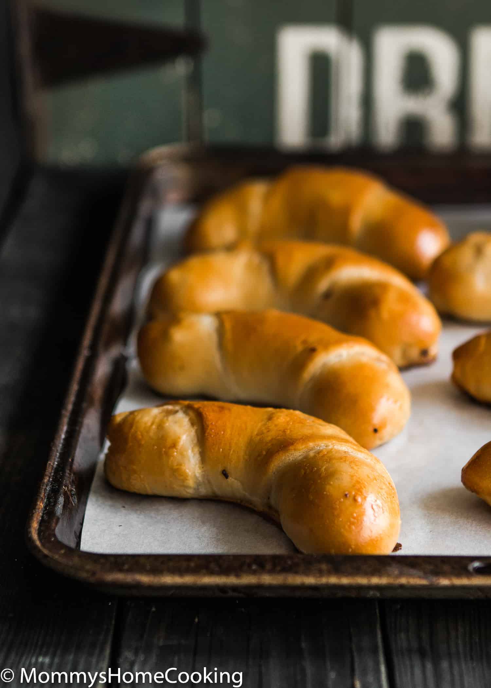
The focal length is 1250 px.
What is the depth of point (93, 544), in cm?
49.0
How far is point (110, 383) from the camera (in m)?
0.565
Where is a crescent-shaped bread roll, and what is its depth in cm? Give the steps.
Location: (261, 471)
Edge pixels: (108, 428), (397, 508)
Apparent size = sqrt((397 - 108)^2 + (508 - 428)^2) = 300 px
Physical size ≈ 12.0 cm
Distance from the camera = focal length * physical size / apparent size = 1250 * 12.0 / 300 = 50.0 cm
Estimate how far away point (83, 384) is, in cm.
54.5
